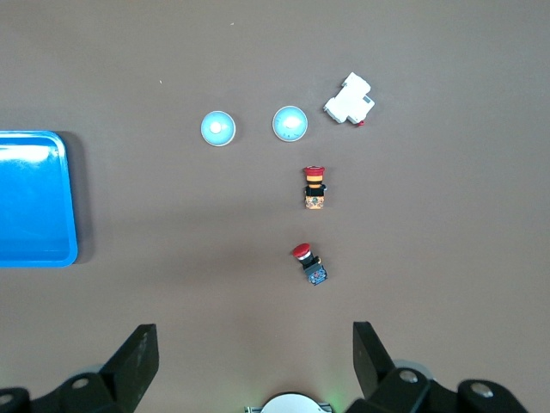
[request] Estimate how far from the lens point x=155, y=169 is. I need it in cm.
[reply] 64.3 centimetres or so.
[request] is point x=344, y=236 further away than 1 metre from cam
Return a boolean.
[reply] false
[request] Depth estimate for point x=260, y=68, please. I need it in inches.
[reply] 23.8 inches, roughly.
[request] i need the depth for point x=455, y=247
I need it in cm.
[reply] The depth is 65.7 centimetres.
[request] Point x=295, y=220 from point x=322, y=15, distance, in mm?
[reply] Somewhere around 376 millimetres.
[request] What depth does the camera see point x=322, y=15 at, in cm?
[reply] I'd say 58.6 centimetres.
